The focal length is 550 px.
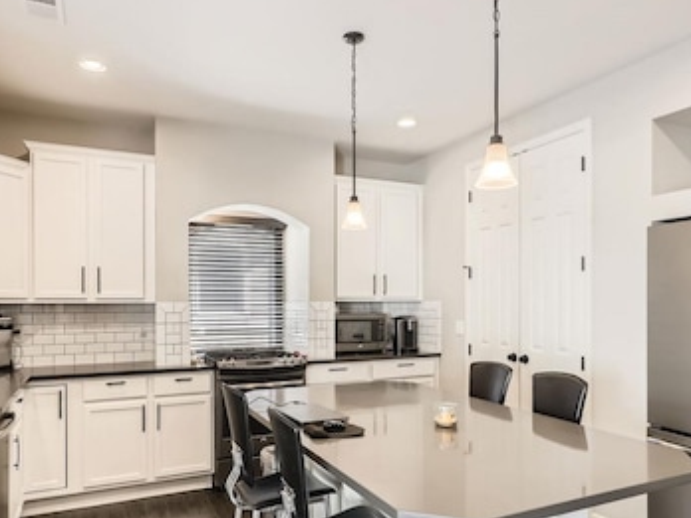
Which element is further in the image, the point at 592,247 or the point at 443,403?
the point at 592,247

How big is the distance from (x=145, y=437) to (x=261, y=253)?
1908mm

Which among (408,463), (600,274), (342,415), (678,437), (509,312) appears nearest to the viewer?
(408,463)

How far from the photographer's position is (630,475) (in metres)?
1.53

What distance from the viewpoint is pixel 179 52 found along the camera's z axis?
3307 millimetres

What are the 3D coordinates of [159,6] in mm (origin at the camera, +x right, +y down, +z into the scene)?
(-913, -1222, 2831)

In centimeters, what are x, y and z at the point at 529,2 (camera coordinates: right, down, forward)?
(89, -122, 279)

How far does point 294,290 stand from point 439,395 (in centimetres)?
226

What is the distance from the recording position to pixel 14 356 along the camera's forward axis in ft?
13.3

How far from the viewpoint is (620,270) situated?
11.2 ft

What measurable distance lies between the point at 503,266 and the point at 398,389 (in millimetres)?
1723

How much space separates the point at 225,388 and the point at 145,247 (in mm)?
2372

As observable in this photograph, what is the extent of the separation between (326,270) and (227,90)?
1.76 meters

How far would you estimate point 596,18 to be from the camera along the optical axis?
2.94 meters

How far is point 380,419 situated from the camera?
2.32m

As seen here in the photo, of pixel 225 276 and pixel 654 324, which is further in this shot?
pixel 225 276

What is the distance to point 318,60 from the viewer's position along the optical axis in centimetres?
342

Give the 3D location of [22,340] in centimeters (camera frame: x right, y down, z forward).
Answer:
(-244, 63, 410)

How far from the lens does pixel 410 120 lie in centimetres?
449

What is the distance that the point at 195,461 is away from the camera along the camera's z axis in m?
4.01

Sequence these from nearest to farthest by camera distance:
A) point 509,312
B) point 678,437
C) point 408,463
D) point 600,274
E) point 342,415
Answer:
point 408,463 → point 342,415 → point 678,437 → point 600,274 → point 509,312

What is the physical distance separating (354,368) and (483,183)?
2.74m

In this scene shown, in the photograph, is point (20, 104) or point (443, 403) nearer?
point (443, 403)
